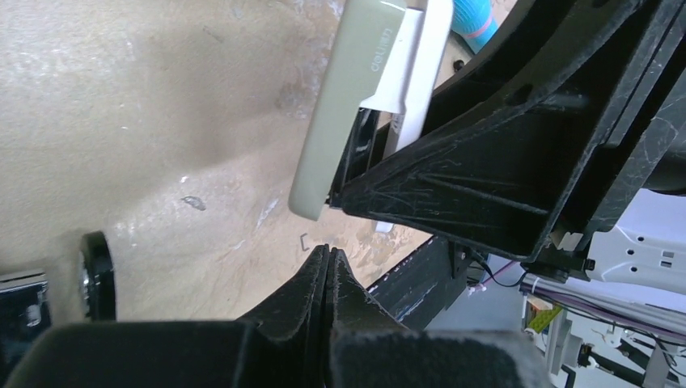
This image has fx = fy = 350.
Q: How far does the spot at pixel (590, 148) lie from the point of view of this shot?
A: I'd say 10.8 centimetres.
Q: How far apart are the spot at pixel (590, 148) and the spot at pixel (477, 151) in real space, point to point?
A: Estimated: 3.5 centimetres.
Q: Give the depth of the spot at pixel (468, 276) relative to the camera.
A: About 51.2 centimetres from the camera.
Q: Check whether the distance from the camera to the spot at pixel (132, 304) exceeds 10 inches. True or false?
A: False
